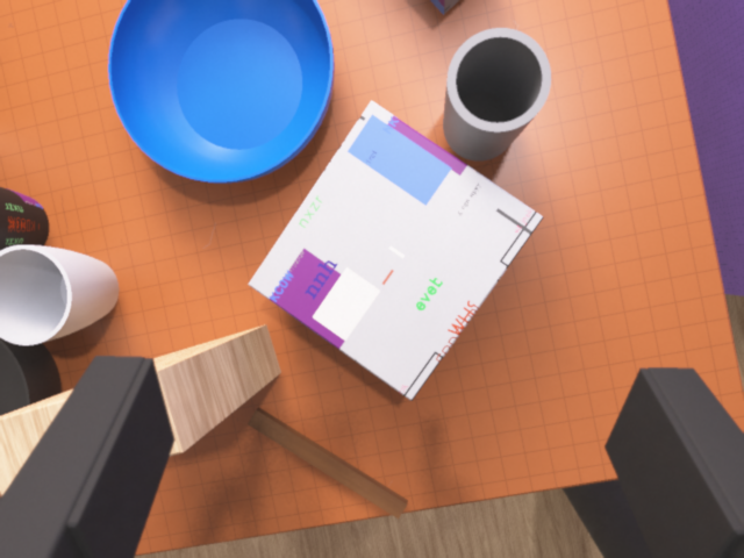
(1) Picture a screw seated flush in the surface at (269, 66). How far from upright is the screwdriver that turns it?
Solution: 0 deg.
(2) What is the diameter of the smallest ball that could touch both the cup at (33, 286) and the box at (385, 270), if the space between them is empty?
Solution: 99 mm.
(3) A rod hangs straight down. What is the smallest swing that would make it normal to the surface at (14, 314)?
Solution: 86 deg.
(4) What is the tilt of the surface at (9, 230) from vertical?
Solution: 3 deg.
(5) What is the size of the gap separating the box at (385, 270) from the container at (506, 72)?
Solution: 12 mm.
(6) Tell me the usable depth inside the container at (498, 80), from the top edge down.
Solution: 79 mm.
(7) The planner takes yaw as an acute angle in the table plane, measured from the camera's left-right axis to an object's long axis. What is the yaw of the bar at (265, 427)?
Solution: 31 deg.
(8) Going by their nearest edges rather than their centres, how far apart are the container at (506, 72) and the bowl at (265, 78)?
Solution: 63 mm.
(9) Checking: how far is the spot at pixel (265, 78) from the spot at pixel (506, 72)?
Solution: 146 mm.
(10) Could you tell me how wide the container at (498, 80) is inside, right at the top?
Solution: 39 mm.
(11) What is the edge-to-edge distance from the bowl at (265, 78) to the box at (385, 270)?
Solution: 24 mm.
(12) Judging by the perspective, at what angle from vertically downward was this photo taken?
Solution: 6 deg.
